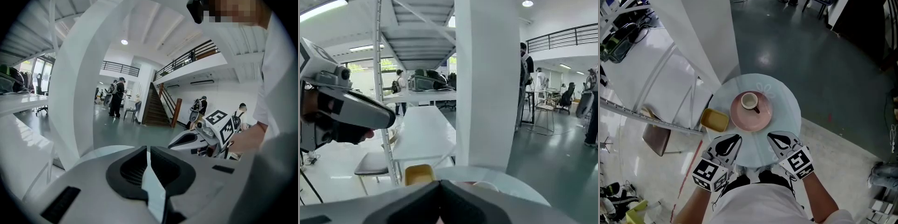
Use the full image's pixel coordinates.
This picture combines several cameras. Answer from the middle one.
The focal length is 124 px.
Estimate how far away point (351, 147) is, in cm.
212.0
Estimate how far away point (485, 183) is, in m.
0.368
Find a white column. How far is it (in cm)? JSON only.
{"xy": [484, 44], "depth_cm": 45.0}
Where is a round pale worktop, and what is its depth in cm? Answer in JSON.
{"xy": [512, 182], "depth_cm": 43.9}
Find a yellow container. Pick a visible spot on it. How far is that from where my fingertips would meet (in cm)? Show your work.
Where the fingertips would meet: at (432, 175), depth ≈ 10.7 cm
Yellow container: at (419, 174), depth ≈ 52.1 cm
Ahead = object depth - fingertip depth = 52.1 - 10.7 = 41.4 cm
Right of the fingertips ≈ -8.4 cm
Down from the fingertips ≈ 20.0 cm
Straight-line distance = sqrt(ahead^2 + right^2 + down^2) = sqrt(41.4^2 + (-8.4)^2 + 20.0^2) = 46.7 cm
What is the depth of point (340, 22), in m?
2.198
